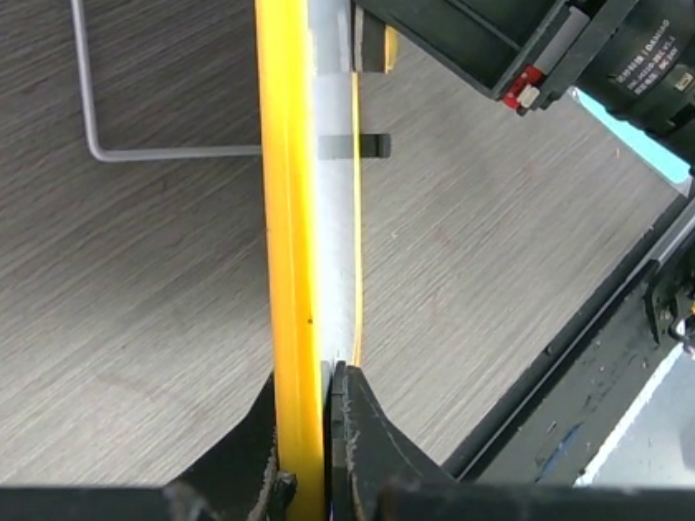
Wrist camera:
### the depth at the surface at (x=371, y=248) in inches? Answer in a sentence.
The z-distance from the camera to the surface at (x=371, y=248) is 15.7 inches.

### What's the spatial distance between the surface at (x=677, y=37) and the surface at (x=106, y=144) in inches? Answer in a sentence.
In the real scene, the surface at (x=677, y=37) and the surface at (x=106, y=144) are separated by 9.9 inches, point to point.

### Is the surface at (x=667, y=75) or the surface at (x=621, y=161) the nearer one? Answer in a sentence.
Of the surface at (x=667, y=75) and the surface at (x=621, y=161), the camera is closer to the surface at (x=667, y=75).

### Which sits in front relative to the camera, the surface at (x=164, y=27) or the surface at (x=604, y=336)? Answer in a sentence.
In the depth comparison of the surface at (x=164, y=27) and the surface at (x=604, y=336), the closer one is the surface at (x=164, y=27).

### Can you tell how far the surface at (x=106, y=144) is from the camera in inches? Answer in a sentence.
Along the camera's viewing axis, the surface at (x=106, y=144) is 11.3 inches out.

